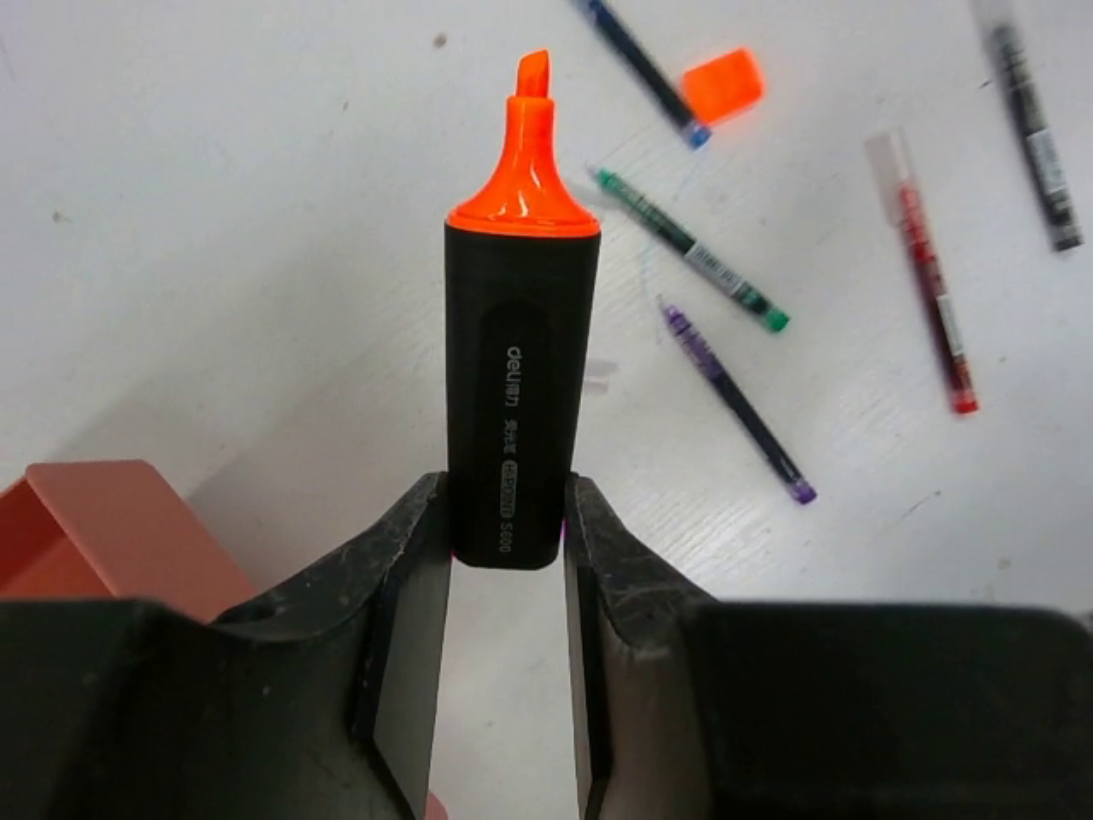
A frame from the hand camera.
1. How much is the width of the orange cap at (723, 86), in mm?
35
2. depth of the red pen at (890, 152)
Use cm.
32.5
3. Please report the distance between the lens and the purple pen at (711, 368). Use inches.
12.6
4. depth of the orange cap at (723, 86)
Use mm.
317
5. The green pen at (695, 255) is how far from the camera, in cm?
31.8
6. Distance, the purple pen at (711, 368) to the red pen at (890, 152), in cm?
13.9
